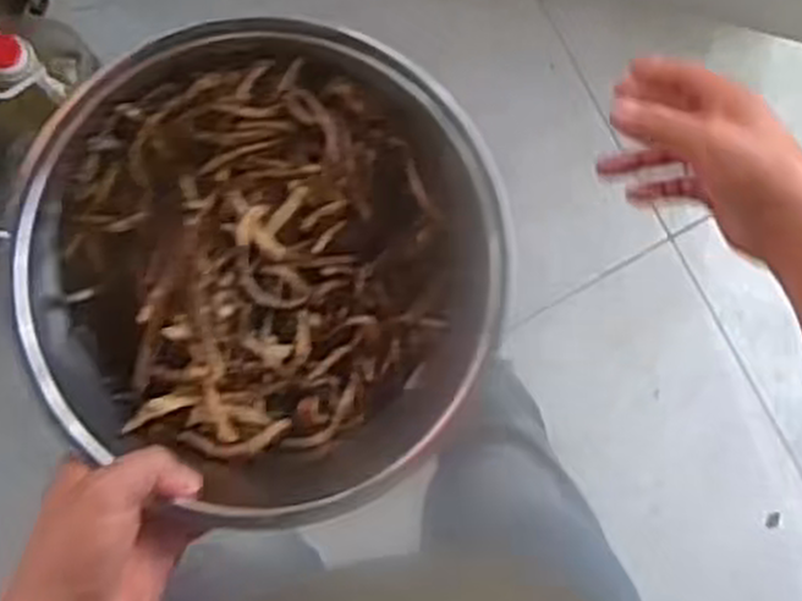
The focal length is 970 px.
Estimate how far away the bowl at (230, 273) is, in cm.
53.1
